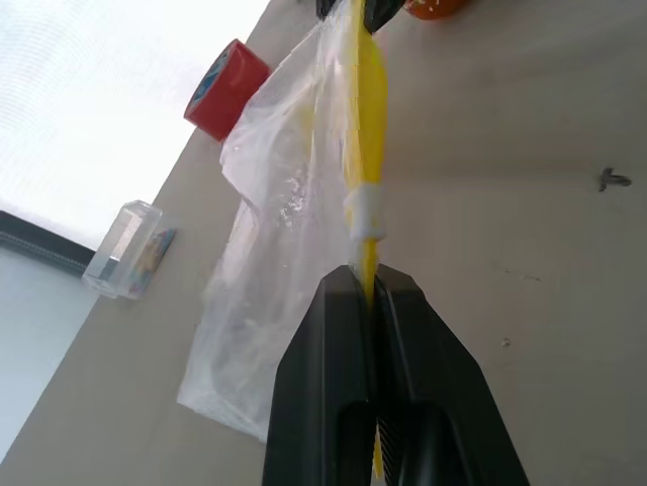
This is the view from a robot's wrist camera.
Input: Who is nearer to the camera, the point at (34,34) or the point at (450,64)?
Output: point at (450,64)
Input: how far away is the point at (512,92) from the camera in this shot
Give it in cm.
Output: 17.1
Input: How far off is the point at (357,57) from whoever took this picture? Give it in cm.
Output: 9.6
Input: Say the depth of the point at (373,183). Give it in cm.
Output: 8.7
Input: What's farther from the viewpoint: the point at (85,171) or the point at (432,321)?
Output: point at (85,171)
